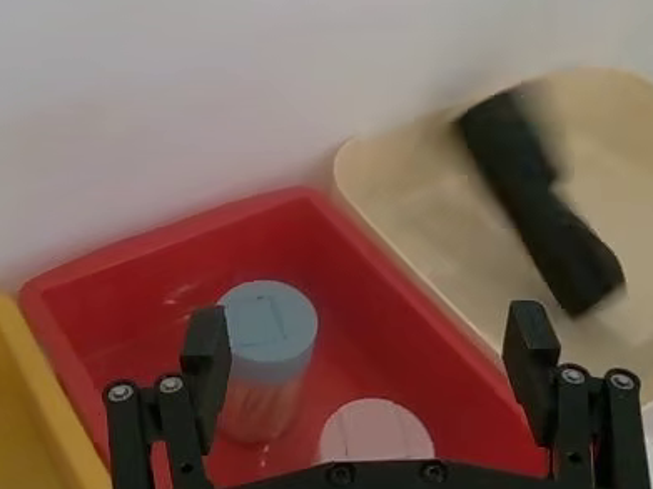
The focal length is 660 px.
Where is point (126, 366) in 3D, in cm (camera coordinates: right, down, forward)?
(-11.5, 7.0, 38.2)

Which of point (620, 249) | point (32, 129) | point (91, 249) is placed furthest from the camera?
point (620, 249)

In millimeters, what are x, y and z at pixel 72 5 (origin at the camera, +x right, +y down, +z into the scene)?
(-106, -99, 282)

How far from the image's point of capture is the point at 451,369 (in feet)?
1.13

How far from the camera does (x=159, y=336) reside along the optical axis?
0.40 m

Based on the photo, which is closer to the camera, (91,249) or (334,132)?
(91,249)

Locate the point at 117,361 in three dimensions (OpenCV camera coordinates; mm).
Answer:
(-120, 67, 383)

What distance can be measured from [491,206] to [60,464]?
0.37 m

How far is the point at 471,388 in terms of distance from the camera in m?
0.34

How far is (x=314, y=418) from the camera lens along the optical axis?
375 mm

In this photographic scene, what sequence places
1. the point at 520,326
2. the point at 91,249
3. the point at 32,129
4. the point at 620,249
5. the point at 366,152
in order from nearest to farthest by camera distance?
the point at 520,326 < the point at 32,129 < the point at 91,249 < the point at 366,152 < the point at 620,249

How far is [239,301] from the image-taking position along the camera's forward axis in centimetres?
32.4

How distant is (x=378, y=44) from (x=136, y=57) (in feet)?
0.51

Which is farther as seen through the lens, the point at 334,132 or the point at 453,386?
the point at 334,132

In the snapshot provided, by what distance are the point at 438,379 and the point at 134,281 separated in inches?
6.85

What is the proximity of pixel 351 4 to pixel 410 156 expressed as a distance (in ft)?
0.47

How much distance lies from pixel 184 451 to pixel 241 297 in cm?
19.3

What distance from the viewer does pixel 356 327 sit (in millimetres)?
403

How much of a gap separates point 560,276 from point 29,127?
33.2cm

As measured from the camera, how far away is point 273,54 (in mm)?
361

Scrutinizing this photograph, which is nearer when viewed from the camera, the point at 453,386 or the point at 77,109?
the point at 77,109

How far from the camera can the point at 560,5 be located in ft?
1.63

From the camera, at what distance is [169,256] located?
1.209 feet
